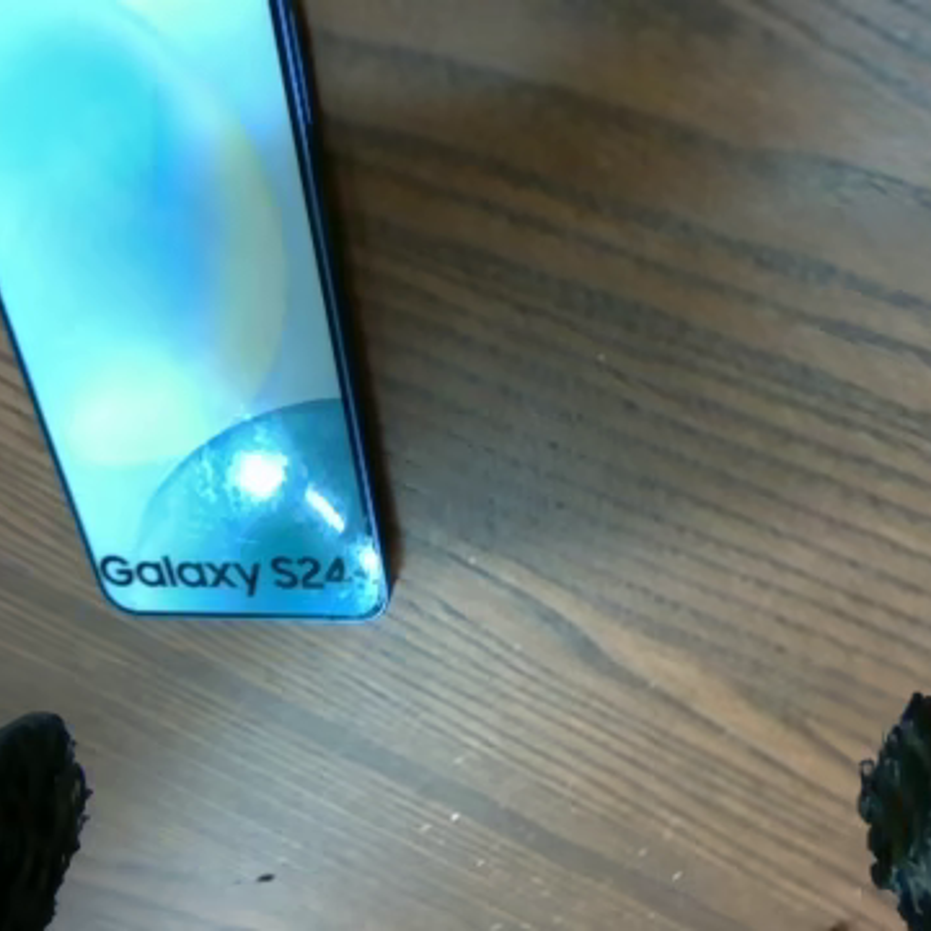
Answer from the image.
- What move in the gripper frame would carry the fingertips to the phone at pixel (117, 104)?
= left: 2.7 inches / up: 2.5 inches / forward: 3.8 inches
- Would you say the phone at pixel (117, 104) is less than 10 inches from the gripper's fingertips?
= yes
